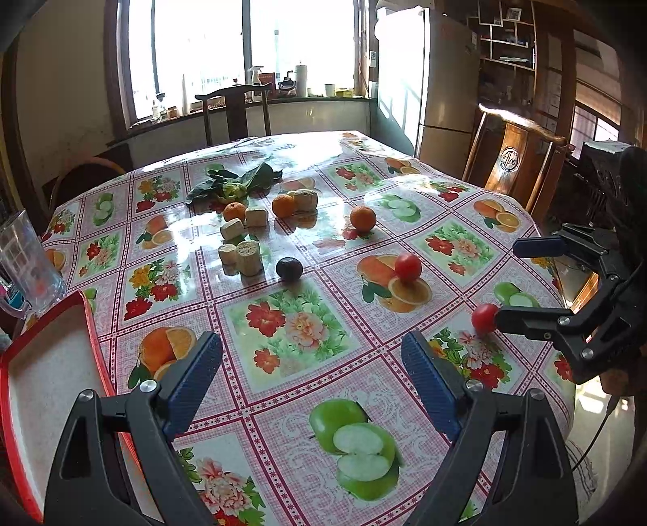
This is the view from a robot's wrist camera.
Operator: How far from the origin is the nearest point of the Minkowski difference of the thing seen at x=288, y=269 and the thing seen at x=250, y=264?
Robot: 0.7 inches.
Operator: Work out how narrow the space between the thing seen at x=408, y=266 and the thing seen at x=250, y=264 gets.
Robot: 5.7 inches.
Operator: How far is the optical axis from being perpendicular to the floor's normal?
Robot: 42°.
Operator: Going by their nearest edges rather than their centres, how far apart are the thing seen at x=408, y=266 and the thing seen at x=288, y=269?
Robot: 3.9 inches.
